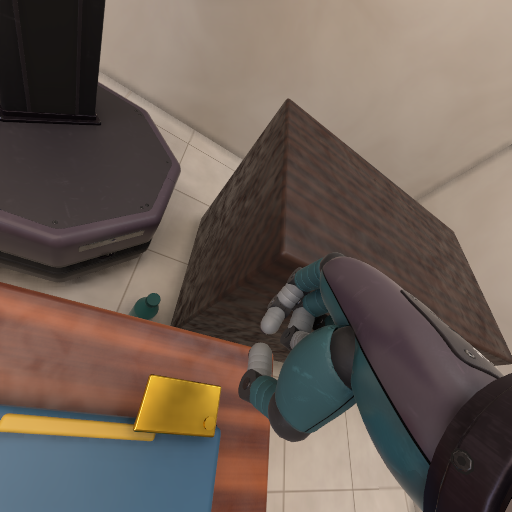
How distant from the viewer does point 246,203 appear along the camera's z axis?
0.56 metres

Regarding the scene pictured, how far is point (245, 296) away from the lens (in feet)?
1.52

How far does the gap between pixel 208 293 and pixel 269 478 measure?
1.983 ft

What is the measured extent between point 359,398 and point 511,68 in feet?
4.72

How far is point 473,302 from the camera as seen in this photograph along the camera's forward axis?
27.24 inches

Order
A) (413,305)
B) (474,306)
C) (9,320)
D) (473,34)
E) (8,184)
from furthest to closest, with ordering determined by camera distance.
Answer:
1. (473,34)
2. (474,306)
3. (8,184)
4. (9,320)
5. (413,305)

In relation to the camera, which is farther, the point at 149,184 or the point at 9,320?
the point at 149,184

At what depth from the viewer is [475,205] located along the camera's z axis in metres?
1.17

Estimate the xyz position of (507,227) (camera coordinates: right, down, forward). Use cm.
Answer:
(105.1, -11.9, 103.5)

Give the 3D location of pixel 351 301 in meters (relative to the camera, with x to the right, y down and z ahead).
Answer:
(0.038, 0.018, 0.099)

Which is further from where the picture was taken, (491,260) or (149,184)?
(491,260)

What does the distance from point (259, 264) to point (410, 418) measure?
32.6 cm

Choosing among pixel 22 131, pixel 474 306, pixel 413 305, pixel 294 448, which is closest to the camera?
pixel 413 305

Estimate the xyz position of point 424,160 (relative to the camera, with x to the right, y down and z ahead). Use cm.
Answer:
(84.5, -47.9, 124.2)

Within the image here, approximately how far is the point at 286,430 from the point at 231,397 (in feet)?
0.79

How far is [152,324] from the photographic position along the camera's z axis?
30.3 centimetres

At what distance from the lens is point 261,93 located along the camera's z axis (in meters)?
1.06

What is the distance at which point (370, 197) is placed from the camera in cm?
60.9

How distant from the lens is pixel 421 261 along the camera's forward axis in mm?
610

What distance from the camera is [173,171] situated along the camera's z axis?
688 millimetres

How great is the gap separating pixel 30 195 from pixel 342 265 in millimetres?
592

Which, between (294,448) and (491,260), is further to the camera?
(491,260)

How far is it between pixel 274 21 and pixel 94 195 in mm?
869
